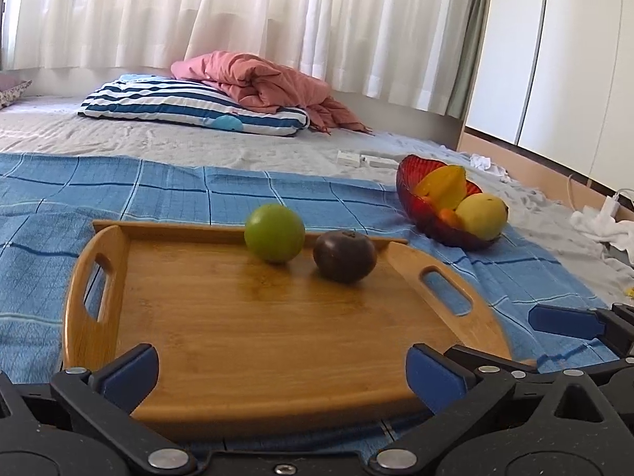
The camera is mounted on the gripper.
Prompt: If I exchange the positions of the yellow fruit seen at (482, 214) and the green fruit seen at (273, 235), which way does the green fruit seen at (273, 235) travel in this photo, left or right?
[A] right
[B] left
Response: A

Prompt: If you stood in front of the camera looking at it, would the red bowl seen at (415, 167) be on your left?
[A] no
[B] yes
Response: B

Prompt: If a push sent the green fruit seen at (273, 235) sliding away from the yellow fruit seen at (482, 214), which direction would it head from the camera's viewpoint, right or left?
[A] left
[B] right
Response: A

